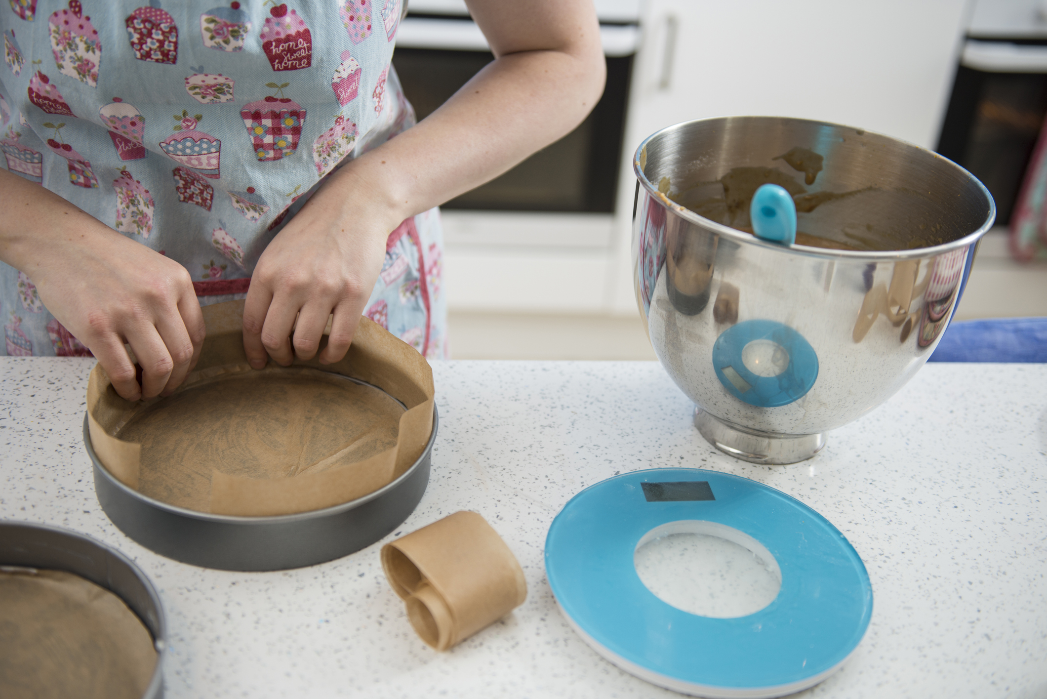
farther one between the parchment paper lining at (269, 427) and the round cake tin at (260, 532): parchment paper lining
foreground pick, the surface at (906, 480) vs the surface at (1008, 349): surface at (906, 480)
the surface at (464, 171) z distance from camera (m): 0.820
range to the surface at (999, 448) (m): 0.726
